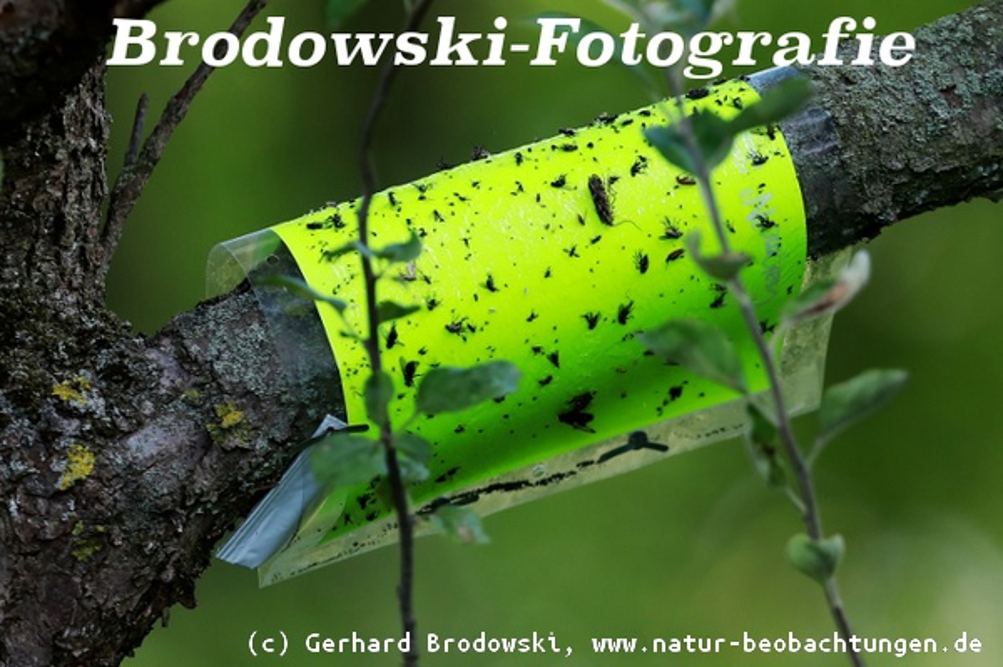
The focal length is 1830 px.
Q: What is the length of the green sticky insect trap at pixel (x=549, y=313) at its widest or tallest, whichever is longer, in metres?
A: It's about 0.262 m long.
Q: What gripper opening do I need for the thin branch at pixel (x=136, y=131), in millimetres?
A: Roughly 4 mm.
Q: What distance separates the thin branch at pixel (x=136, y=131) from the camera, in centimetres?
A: I'd say 79.7 cm.
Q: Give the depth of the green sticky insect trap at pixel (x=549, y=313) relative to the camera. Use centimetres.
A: The depth is 72.9 cm.
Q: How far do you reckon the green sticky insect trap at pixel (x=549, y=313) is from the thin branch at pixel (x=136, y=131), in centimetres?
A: That's roughly 20.6 cm.
